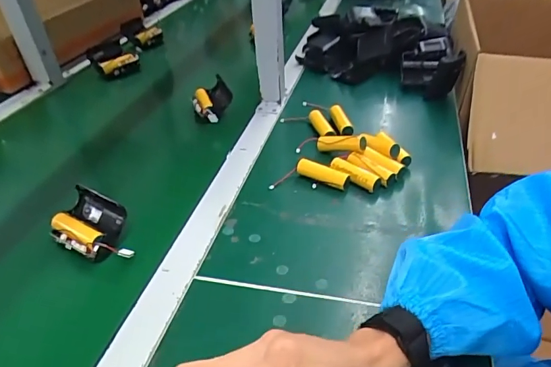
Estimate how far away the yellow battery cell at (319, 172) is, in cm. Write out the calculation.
Endpoints: (296, 164), (347, 182)
Actual size ≈ 7.2 cm
Apparent size = sqrt((347 - 296)^2 + (182 - 164)^2) = 54 px
Focal length ≈ 430 px
Depth = focal length * actual size / apparent size = 430 * 7.2 / 54 = 57.3 cm
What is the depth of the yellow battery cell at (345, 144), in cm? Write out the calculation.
Endpoints: (316, 145), (367, 143)
Actual size ≈ 7.2 cm
Apparent size = sqrt((367 - 316)^2 + (145 - 143)^2) = 51 px
Depth = focal length * actual size / apparent size = 430 * 7.2 / 51 = 60.7 cm
